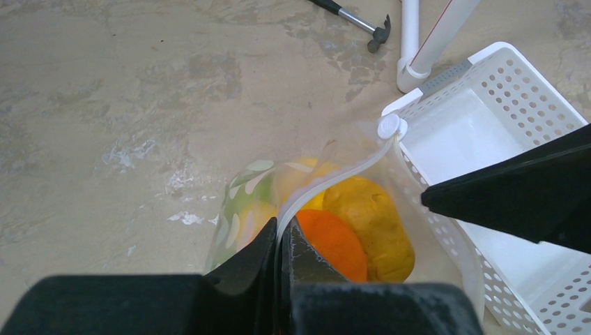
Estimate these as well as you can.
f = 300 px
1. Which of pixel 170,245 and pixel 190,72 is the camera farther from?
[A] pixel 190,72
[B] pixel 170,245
[A] pixel 190,72
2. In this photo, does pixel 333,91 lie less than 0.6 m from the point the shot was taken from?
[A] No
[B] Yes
[B] Yes
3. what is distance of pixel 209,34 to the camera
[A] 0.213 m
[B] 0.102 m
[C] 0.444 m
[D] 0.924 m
[C] 0.444 m
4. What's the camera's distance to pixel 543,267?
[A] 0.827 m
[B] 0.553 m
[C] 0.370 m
[C] 0.370 m
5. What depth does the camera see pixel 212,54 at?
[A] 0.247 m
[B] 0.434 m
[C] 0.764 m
[B] 0.434 m
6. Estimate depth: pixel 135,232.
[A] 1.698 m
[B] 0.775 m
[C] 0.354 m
[C] 0.354 m
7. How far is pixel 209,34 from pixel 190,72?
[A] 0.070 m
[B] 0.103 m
[A] 0.070 m
